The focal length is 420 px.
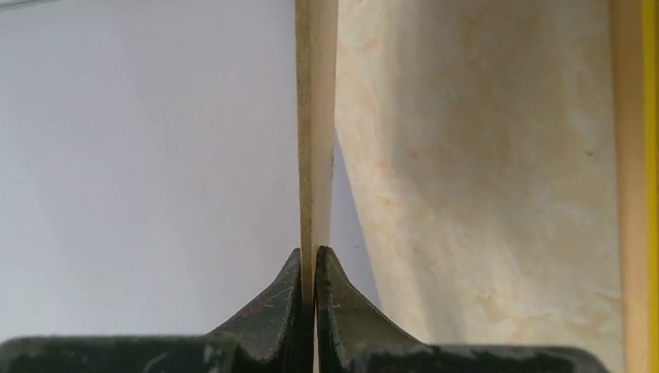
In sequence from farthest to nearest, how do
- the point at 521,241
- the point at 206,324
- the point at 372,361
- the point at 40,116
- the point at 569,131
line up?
1. the point at 206,324
2. the point at 40,116
3. the point at 521,241
4. the point at 569,131
5. the point at 372,361

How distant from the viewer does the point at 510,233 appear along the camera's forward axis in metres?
0.33

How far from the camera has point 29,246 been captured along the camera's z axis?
613 millimetres

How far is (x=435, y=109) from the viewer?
373 mm

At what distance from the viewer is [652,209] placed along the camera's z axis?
0.20m

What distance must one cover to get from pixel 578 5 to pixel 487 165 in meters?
0.14

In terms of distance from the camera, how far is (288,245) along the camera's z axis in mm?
721

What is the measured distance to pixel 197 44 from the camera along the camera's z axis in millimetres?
647

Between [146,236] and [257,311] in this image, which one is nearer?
[257,311]

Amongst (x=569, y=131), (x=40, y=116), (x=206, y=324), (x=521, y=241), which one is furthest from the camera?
(x=206, y=324)

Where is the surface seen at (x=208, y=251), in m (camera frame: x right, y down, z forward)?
(-0.201, 0.107, 0.686)

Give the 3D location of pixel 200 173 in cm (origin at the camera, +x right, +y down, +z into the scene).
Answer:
(-20.7, -2.0, 66.9)

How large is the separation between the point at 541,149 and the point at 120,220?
0.60 meters

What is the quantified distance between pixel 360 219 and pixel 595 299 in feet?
1.42

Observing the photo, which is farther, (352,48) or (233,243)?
(233,243)

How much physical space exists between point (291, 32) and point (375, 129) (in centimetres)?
27.1

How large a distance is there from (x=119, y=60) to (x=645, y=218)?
66.0cm

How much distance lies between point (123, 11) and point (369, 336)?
68.8 cm

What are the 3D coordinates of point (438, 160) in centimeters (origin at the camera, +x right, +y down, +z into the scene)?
(10.3, -2.4, 39.4)

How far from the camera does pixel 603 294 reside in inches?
10.13

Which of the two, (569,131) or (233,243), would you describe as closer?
(569,131)

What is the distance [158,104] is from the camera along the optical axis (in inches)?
25.25

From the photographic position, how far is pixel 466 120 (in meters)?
0.34
